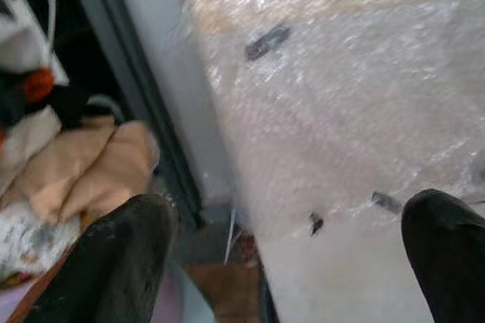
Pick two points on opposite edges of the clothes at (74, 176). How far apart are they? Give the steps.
Actual size ≈ 18.4 cm
Endpoints: (27, 201), (153, 136)
Apparent size = √((153 − 27)² + (201 − 136)²) = 142 px
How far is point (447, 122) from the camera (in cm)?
39.3
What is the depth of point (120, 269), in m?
0.068
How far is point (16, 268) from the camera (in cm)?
41.4
